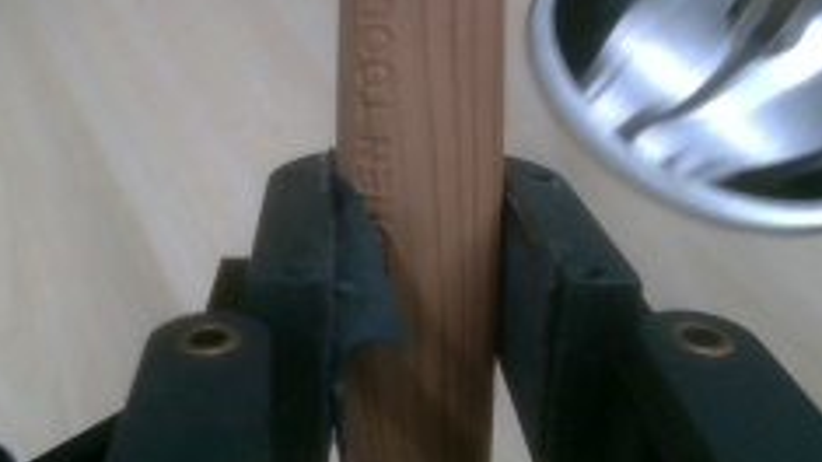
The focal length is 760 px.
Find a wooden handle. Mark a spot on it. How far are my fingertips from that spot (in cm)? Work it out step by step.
Where the fingertips would meet: at (397, 222), depth ~ 11.2 cm
Wooden handle: at (421, 75), depth ~ 8.5 cm
Ahead = object depth - fingertip depth = 8.5 - 11.2 = -2.7 cm
Right of the fingertips ~ 0.0 cm
Down from the fingertips ~ -1.8 cm
Distance = sqrt(ahead**2 + right**2 + down**2) = sqrt((-2.7)**2 + 0.0**2 + (-1.8)**2) = 3.2 cm
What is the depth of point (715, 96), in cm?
26.4
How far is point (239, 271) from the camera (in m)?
0.089
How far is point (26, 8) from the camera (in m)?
0.282
